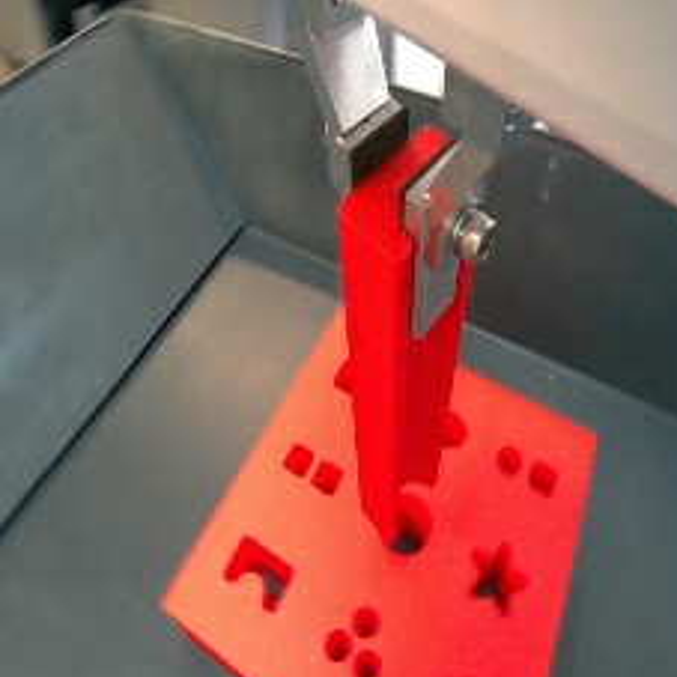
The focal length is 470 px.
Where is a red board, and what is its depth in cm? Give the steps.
Position in the image: (353, 639)
Endpoints: (237, 481), (552, 638)
Size in the image = sqrt((552 - 237)**2 + (638 - 481)**2) = 352 px
Real size ~ 22.6 cm
Depth = focal length * real size / size in the image = 470 * 22.6 / 352 = 30.2 cm
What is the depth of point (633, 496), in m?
0.385
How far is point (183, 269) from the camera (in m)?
0.495
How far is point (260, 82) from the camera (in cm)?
46.7
